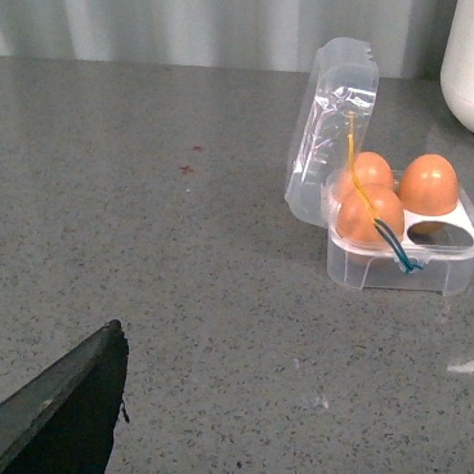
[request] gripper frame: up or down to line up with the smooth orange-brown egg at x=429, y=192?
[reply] down
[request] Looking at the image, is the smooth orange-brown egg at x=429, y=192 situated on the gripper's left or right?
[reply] right
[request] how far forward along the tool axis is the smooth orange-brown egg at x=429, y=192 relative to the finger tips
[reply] about 9.3 in
